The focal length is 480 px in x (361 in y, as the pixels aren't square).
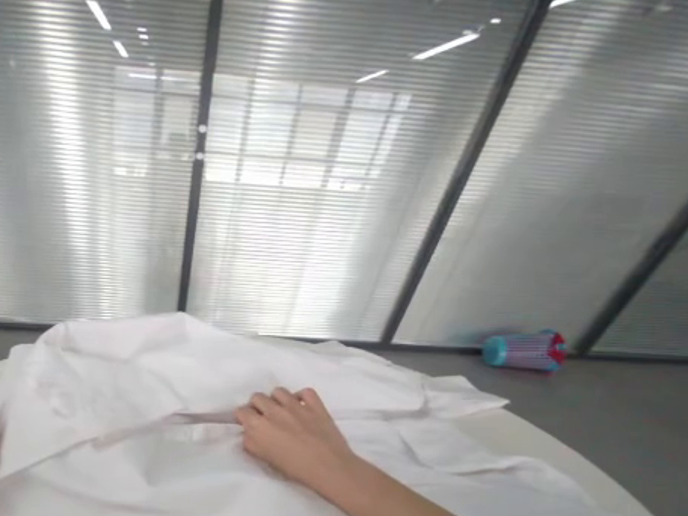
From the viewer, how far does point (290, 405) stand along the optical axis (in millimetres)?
416

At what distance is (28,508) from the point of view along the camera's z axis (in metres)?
0.283

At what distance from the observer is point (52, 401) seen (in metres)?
0.329

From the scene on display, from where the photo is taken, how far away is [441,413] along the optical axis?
62.2 cm

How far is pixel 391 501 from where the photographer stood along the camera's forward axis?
1.082 ft

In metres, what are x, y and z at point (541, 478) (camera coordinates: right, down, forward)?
(0.208, 0.300, 0.517)

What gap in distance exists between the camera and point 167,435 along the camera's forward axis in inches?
15.08

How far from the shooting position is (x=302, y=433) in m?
0.385

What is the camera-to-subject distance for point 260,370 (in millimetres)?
481

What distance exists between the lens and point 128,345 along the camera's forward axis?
0.450 meters
